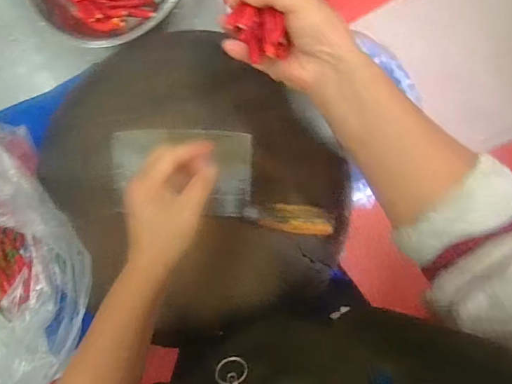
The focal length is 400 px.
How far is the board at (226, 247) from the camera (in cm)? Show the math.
Opposite edges: (140, 37), (254, 313)
Physical size ≈ 36.5 cm
Apparent size = √((254 − 140)² + (313 − 37)²) = 299 px
Depth = focal length × physical size ÷ apparent size = 400 × 36.5 ÷ 299 = 48.8 cm
